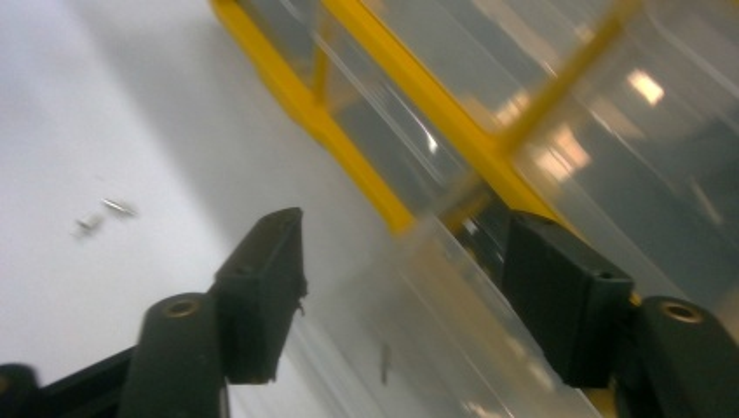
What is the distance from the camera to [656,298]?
6.8cm

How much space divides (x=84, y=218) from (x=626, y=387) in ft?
0.895

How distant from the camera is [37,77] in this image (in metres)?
0.262

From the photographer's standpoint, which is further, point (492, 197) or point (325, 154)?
point (325, 154)

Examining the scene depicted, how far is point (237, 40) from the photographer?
0.293 metres

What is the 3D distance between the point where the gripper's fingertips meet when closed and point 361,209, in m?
0.158

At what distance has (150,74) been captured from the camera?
28.3cm

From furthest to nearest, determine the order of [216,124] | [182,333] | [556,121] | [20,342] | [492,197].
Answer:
1. [216,124]
2. [20,342]
3. [492,197]
4. [556,121]
5. [182,333]

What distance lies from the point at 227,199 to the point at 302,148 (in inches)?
2.59

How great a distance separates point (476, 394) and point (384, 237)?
0.371 feet

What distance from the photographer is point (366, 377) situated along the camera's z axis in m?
0.222

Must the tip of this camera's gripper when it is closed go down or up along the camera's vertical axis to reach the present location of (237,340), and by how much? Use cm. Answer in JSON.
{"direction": "down", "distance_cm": 1.8}

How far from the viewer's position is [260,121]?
0.934 feet

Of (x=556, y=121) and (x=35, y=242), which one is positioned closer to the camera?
(x=556, y=121)

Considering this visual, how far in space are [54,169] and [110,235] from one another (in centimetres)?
6.0

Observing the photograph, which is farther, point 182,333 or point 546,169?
point 546,169

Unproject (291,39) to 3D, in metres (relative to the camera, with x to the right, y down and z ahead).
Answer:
(-0.054, -0.119, 0.265)

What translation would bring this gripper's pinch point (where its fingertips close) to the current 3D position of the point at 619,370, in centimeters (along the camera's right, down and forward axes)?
(3.8, 2.3, -4.3)

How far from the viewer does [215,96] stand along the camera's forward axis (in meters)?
0.285

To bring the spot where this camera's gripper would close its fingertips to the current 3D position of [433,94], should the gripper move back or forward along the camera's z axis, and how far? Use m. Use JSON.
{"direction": "forward", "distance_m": 0.054}

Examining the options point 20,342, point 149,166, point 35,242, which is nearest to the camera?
point 20,342

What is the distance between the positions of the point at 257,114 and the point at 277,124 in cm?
1.8

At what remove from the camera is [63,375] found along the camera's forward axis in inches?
7.60

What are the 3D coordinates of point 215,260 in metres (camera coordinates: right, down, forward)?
(-0.095, 0.032, 0.234)

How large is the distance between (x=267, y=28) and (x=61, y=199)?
178 mm

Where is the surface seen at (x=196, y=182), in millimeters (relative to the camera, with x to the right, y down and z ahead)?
(-116, -18, 253)

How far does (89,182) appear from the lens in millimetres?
239
